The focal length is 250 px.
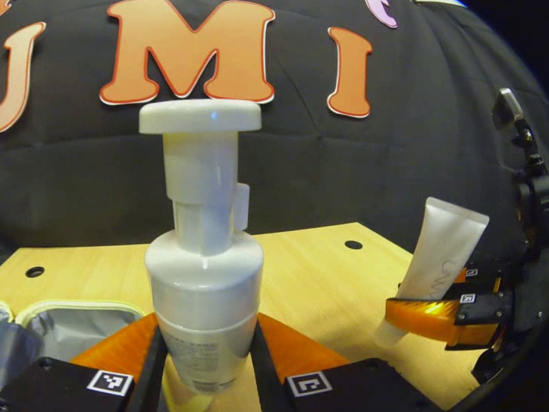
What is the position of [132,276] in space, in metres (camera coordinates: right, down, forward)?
(-0.309, 0.182, 0.451)

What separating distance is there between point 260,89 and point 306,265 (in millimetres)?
481

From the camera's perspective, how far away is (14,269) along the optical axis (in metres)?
0.320

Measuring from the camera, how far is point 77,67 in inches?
12.00

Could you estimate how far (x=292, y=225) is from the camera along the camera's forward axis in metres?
0.731

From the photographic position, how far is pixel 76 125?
365 mm

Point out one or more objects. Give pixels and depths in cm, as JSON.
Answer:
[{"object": "white pump bottle", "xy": [203, 269], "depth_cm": 7.8}]

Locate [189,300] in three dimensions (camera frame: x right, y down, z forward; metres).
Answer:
(-0.028, 0.037, 0.075)

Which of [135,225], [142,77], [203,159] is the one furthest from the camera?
[135,225]

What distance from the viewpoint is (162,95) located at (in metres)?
0.420

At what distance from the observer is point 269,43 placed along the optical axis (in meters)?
0.466

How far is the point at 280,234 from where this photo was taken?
71.7cm

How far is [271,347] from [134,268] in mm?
509

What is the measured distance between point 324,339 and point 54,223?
687 mm

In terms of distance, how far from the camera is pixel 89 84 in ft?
1.116

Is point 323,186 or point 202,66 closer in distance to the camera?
point 202,66

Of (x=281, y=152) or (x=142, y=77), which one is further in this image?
(x=281, y=152)

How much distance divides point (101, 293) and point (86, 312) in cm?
13.5
